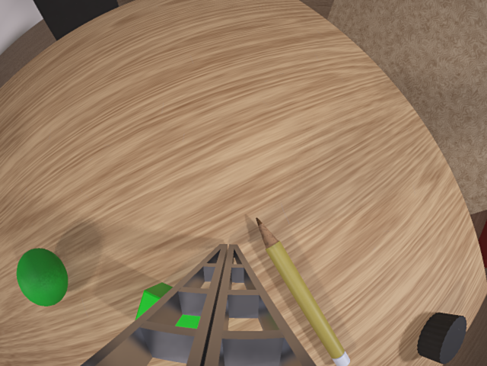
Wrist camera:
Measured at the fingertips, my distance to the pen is 5.5 centimetres.
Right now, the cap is 19.8 centimetres from the gripper tips.
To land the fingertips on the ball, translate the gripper 11.7 centimetres to the left, 1.3 centimetres down and 4.7 centimetres back.
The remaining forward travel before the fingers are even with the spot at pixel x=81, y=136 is 3.4 centimetres.
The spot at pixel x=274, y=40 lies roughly 21.4 centimetres from the fingertips.
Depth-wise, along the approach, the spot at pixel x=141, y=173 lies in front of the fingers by 2.3 centimetres.
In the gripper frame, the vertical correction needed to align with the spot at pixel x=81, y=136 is 7.6 centimetres up.
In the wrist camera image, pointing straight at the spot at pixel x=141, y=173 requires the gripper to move up.
